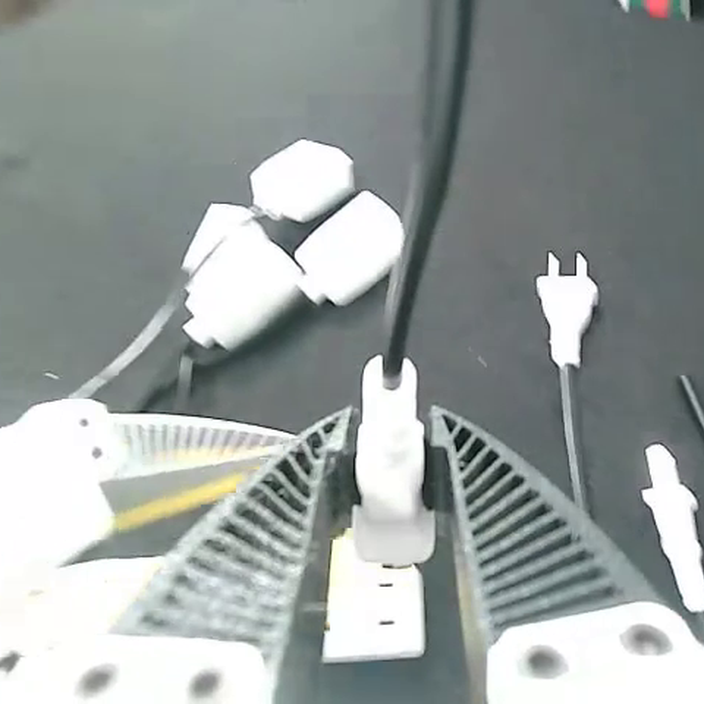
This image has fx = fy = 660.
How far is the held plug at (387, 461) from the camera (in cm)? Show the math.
Real span ≈ 1.2 cm
Edges: (355, 461), (424, 461)
Span in the image = 424 − 355 = 69 px
Distance = focal length × real span / span in the image = 660 × 1.2 / 69 = 11.5 cm
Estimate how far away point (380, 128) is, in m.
0.396
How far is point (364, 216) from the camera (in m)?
0.315
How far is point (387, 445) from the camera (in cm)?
11.8
